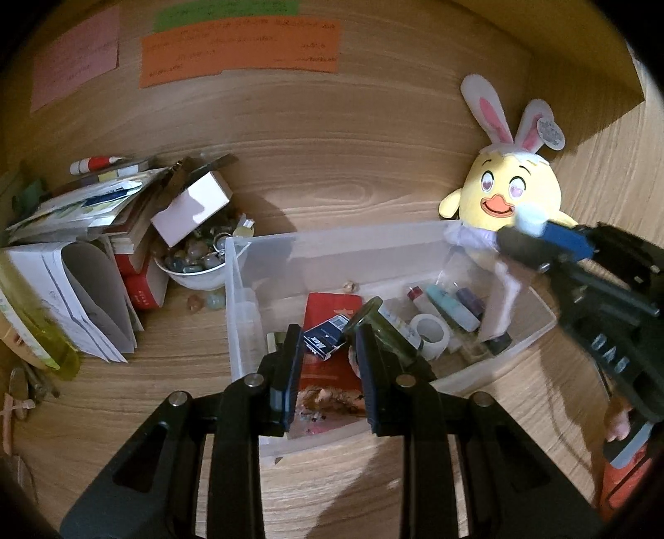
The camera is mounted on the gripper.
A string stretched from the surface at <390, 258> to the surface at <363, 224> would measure 102 millimeters.
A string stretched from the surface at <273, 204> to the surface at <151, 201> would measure 146 millimeters.
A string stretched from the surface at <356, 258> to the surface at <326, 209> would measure 102 millimeters.
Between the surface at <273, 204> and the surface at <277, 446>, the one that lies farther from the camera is the surface at <273, 204>.
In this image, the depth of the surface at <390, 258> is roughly 266 millimeters.
